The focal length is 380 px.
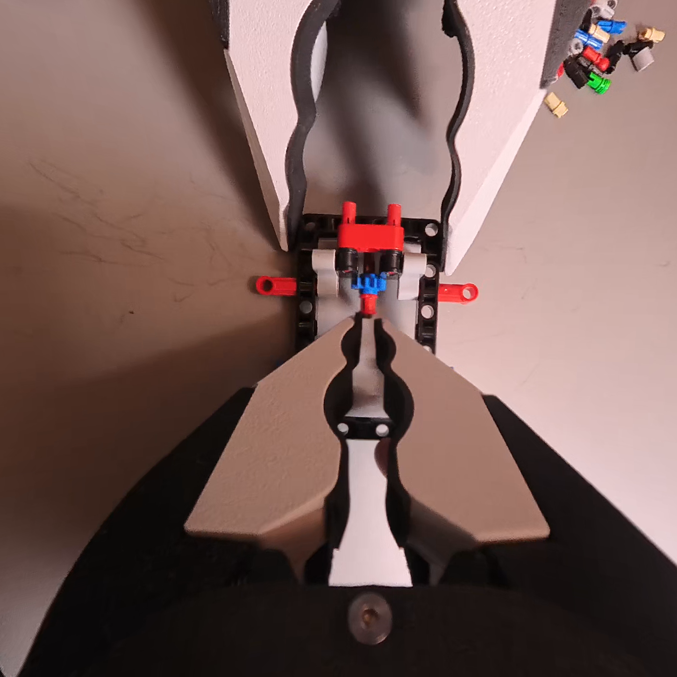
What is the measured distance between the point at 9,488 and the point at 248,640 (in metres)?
0.14

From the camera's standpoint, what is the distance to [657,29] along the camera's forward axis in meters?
0.20

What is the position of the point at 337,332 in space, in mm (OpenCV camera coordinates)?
(0, -2, 120)

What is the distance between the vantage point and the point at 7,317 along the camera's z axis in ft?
0.47

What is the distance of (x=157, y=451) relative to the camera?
0.15m

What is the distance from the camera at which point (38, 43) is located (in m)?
0.15

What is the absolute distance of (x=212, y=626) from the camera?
4.9 centimetres

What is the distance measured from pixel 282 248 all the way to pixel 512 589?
13.4 cm

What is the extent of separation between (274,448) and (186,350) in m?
0.09

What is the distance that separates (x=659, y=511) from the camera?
19.1cm

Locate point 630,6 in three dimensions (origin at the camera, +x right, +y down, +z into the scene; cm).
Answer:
(15.6, -17.6, 19.4)

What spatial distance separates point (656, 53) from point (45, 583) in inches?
14.77

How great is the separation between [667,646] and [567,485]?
26 millimetres

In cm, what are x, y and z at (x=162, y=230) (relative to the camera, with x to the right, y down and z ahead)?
(-6.6, -4.1, 15.4)

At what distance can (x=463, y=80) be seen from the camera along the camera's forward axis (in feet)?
0.37

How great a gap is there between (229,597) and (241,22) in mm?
135

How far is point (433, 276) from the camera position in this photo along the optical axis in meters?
0.15

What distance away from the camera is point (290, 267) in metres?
0.16
